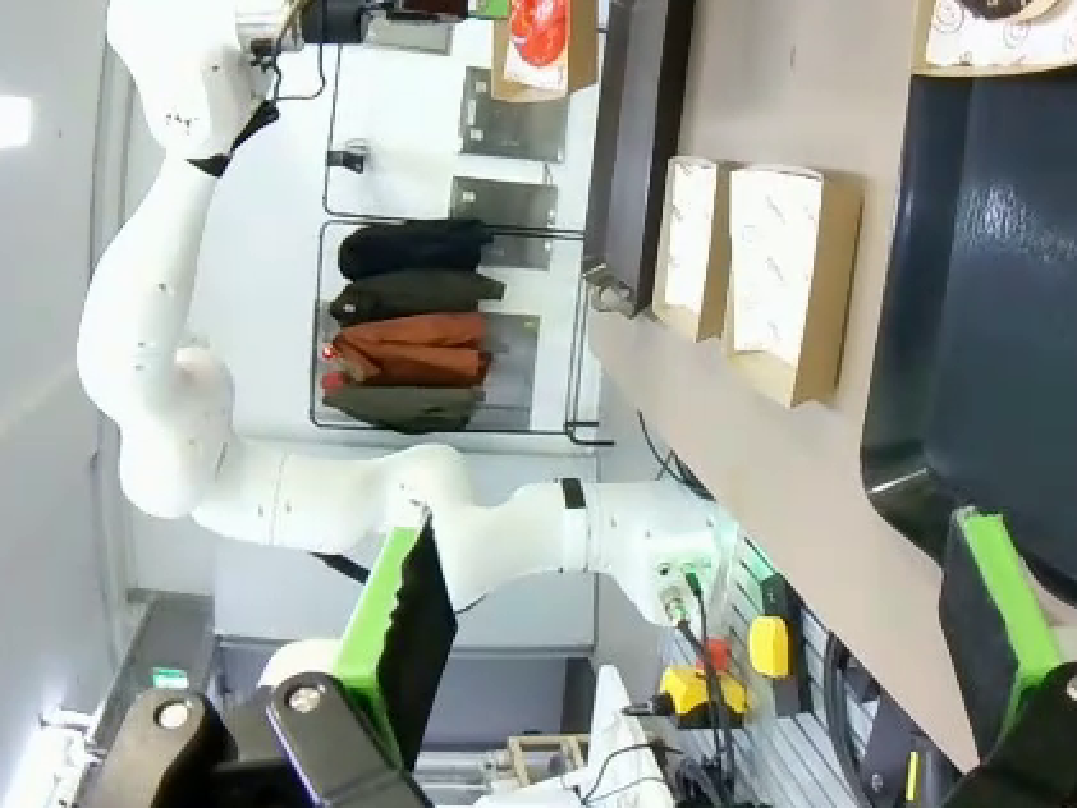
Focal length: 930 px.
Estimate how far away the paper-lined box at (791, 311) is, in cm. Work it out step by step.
True size ≈ 15.5 cm
Endpoints: (788, 405), (796, 170)
Apparent size = √((796 - 788)² + (405 - 170)²) = 235 px
Depth = focal length × true size / apparent size = 930 × 15.5 / 235 = 61.3 cm
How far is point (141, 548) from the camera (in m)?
4.112
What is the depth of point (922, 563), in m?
0.455
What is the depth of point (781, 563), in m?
0.621
